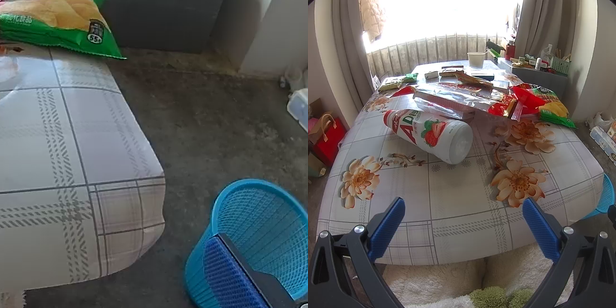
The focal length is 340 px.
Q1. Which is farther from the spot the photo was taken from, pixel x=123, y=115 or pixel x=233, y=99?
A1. Out of pixel x=123, y=115 and pixel x=233, y=99, the one further from the camera is pixel x=233, y=99.

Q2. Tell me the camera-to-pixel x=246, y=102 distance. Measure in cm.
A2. The camera is separated from pixel x=246, y=102 by 124.6 cm.

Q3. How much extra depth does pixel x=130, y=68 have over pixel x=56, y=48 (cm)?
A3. The difference in camera distance, pixel x=130, y=68 minus pixel x=56, y=48, is 85.6 cm.

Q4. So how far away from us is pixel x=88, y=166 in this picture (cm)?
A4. Along the camera's viewing axis, pixel x=88, y=166 is 22.1 cm out.

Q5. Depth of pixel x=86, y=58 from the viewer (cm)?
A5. From where the picture was taken, pixel x=86, y=58 is about 29.9 cm away.

